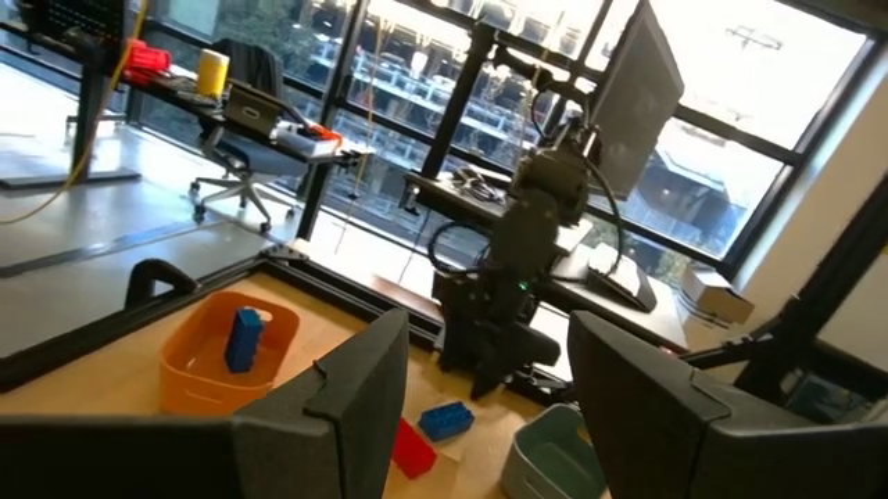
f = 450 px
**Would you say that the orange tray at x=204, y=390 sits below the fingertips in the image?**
yes

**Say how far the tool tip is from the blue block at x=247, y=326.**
44.6 cm

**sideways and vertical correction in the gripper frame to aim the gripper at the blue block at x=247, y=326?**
left: 23.0 cm, then down: 18.6 cm

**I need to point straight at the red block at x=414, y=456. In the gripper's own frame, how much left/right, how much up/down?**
left: 4.7 cm, then down: 30.4 cm

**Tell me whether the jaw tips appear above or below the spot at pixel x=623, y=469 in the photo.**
above

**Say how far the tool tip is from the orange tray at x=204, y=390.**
38.1 cm

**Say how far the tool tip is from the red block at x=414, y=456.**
40.9 cm

